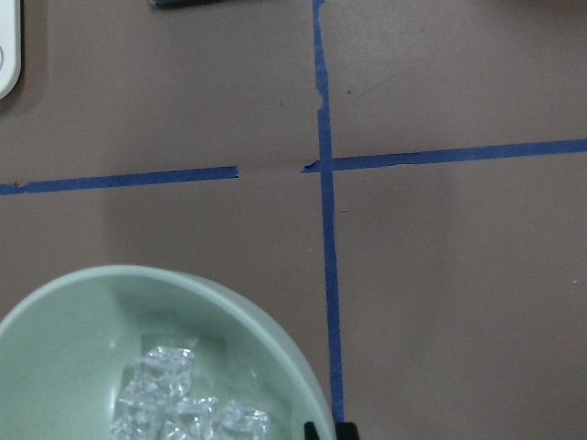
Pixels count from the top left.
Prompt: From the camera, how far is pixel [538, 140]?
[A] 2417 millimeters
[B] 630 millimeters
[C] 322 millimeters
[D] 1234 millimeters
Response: [C]

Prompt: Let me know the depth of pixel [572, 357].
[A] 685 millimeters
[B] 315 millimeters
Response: [B]

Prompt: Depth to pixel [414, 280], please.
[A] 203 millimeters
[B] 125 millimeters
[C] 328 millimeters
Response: [C]

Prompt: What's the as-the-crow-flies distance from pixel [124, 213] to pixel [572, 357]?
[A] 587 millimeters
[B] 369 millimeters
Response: [B]

